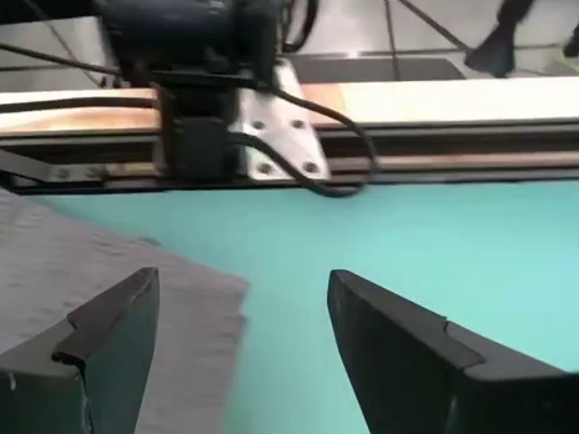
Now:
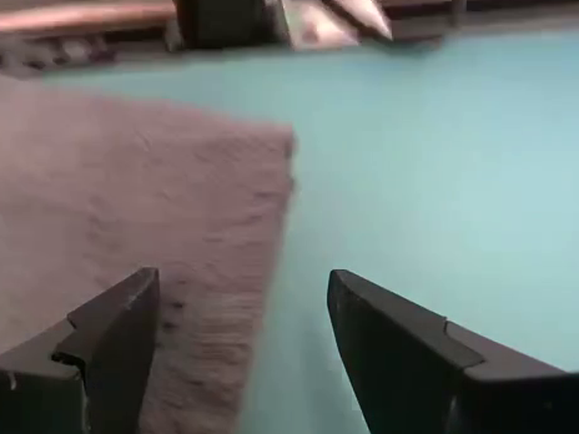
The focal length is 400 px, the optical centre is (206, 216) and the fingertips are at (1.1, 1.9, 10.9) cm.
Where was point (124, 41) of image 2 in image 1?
[114, 172]
